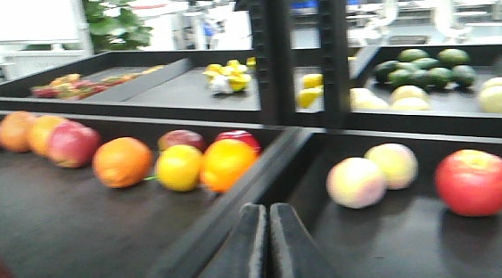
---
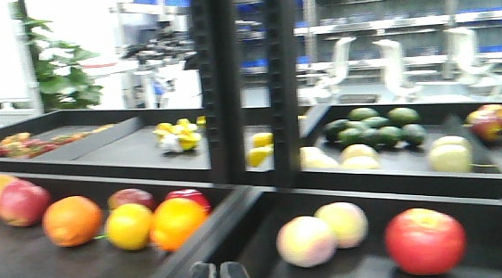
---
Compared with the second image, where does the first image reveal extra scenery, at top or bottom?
bottom
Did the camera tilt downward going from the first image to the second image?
no
